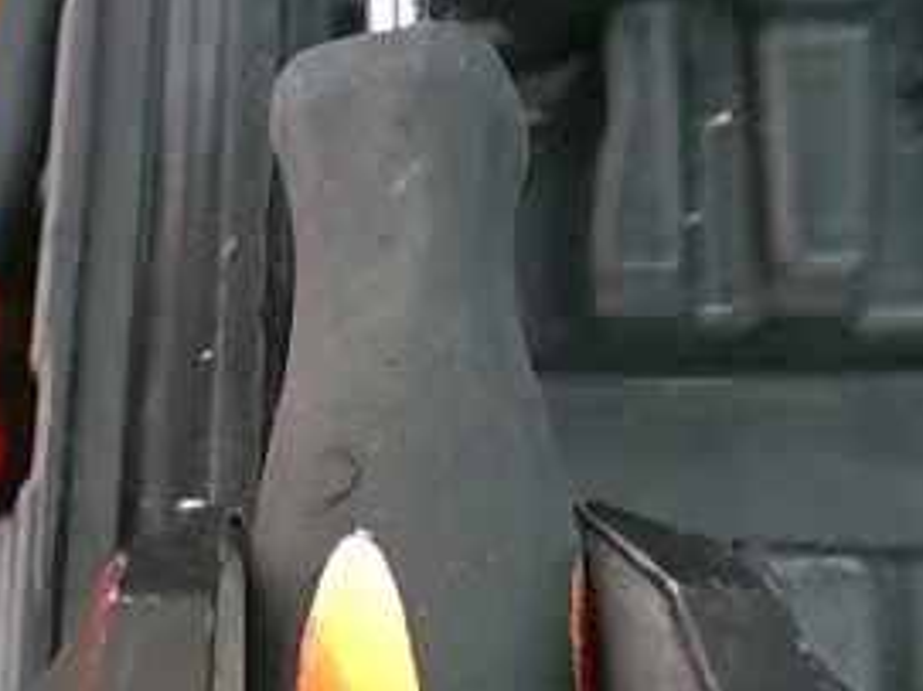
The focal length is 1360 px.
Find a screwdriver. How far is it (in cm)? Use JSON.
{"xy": [403, 655], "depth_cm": 7.6}
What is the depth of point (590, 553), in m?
0.09
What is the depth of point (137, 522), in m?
0.11
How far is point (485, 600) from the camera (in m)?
0.08
